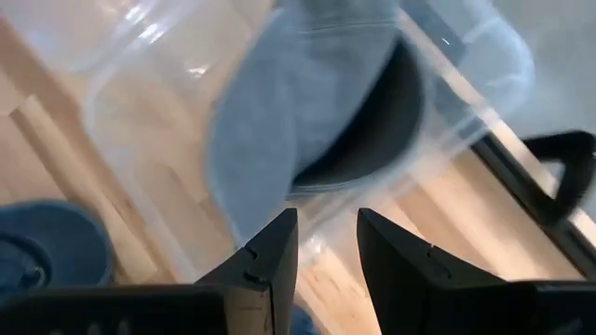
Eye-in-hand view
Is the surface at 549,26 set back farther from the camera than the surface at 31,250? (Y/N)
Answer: Y.
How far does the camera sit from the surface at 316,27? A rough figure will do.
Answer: 180 millimetres.
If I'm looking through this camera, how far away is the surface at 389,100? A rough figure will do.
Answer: 200 millimetres.
